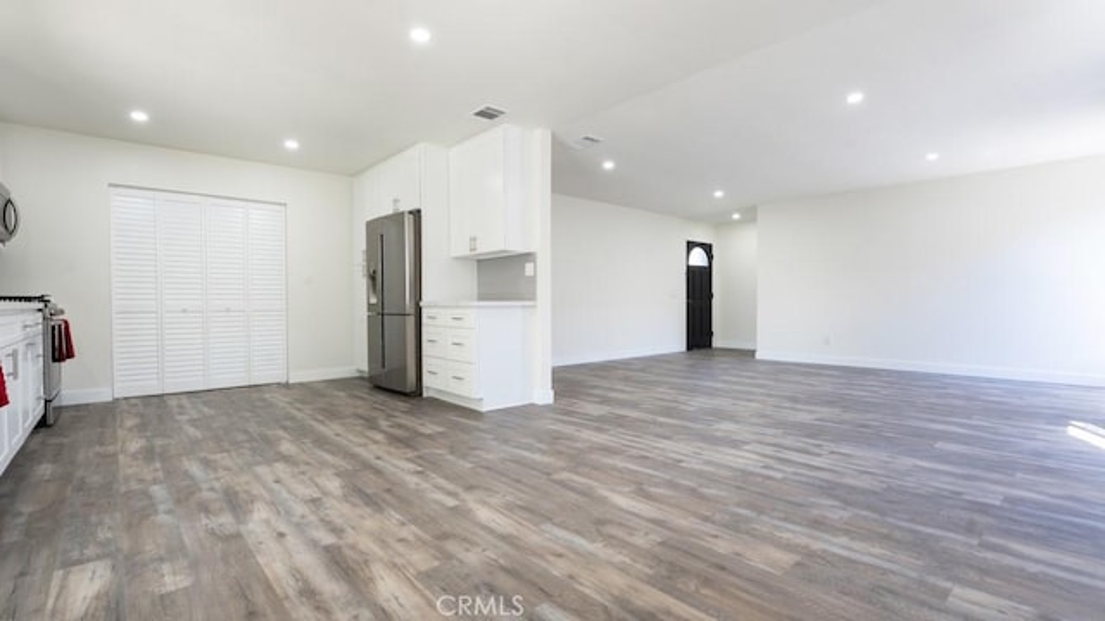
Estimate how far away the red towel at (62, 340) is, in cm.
383.2
